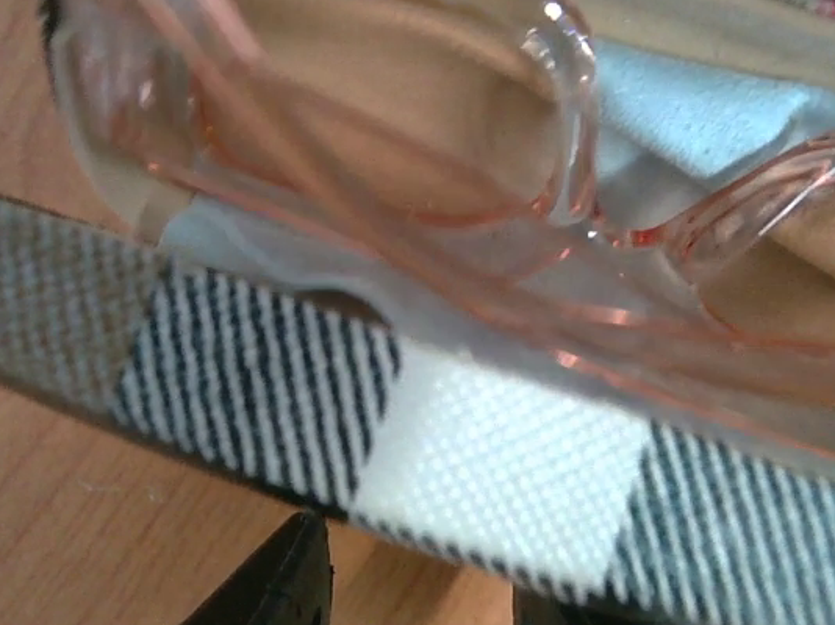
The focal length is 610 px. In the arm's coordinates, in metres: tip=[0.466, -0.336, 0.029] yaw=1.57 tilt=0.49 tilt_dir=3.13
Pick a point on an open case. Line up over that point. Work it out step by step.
Open case: at (513, 480)
Spot straight below the gripper: (422, 526)
Offset right in the image ≈ 0.007 m
Offset up in the image ≈ 0.020 m
Image right, in the arm's axes = (cos(yaw), sin(yaw)) = (cos(1.57), sin(1.57)) = (0.001, 1.000)
Image up, in the arm's axes = (-sin(yaw), cos(yaw)) = (-1.000, 0.001)
Move = offset right * image right + offset up * image up = 0.007 * (0.001, 1.000) + 0.020 * (-1.000, 0.001) = (-0.020, 0.007) m
Goal = tip + move = (0.466, -0.336) + (-0.020, 0.007) = (0.446, -0.329) m
Distance to move = sqrt((-0.020)^2 + 0.007^2) = 0.021 m
Lined up already (within 0.02 m)? 0.021 >= 0.02, so no
